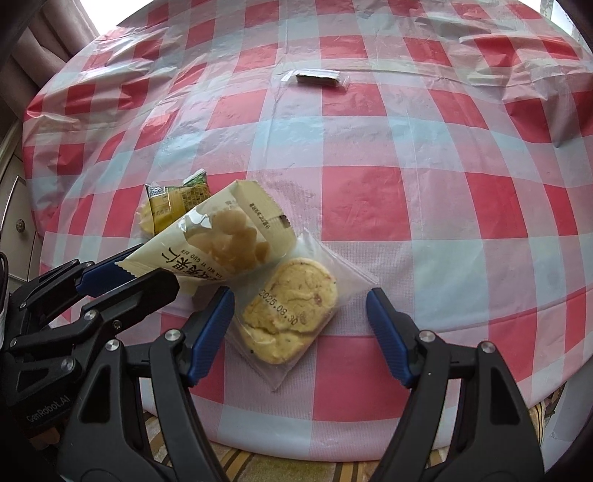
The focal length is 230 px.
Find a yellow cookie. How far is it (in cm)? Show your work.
Pixel: (299, 297)
Edge pixels: (268, 281), (321, 324)
Size in pixels = √((321 - 268)² + (324 - 281)²) = 68 px
Real size ≈ 3.5 cm
Distance from the camera = focal length · real size / size in pixels = 230 · 3.5 / 68 = 11.8 cm
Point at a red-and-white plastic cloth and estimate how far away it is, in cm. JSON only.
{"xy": [445, 174], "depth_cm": 14.0}
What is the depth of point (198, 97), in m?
0.221
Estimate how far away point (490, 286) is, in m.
0.108
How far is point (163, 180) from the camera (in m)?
0.179
